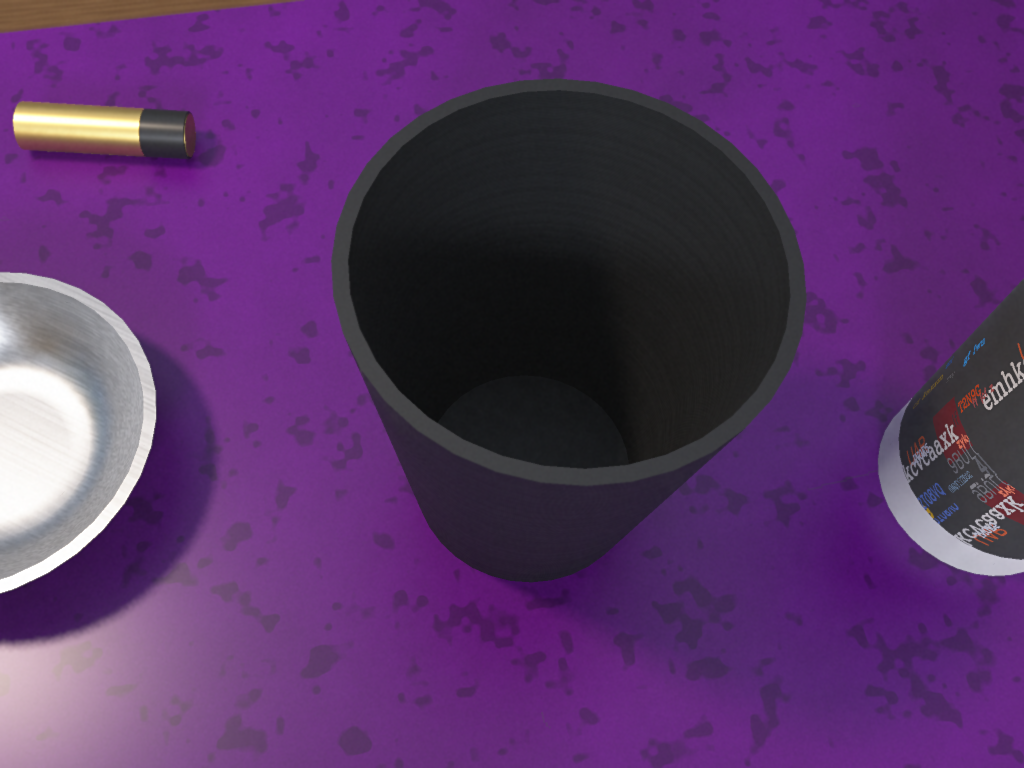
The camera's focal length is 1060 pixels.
### Are the camera and the cup seen at (562, 312) separated by more than 40 centimetres? Return a boolean.
False

### Would the surface at (547, 556) be more than 50 centimetres from the camera in this shot? Return a boolean.
False

### I want to know how far the battery seen at (104, 130) is from the cup seen at (562, 312). No need to be exact. Tell me briefly.
Straight line: 15 centimetres.

### What's the depth of the battery seen at (104, 130) in this frame? No need to be exact. Answer in a sentence.
That's 31 centimetres.

### Identify the one closer to the camera: the surface at (99, 435) or the surface at (508, 43). Tell me briefly.
Looks like the surface at (99, 435).

